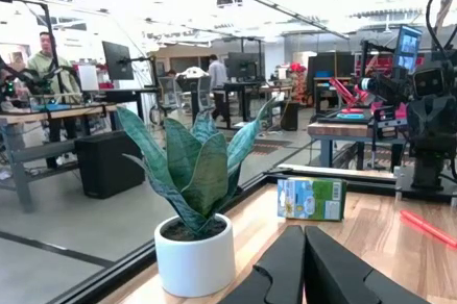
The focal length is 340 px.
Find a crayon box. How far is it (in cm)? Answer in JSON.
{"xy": [312, 198], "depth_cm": 60.8}
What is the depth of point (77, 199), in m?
3.356
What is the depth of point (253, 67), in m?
5.029
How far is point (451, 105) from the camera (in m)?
0.549
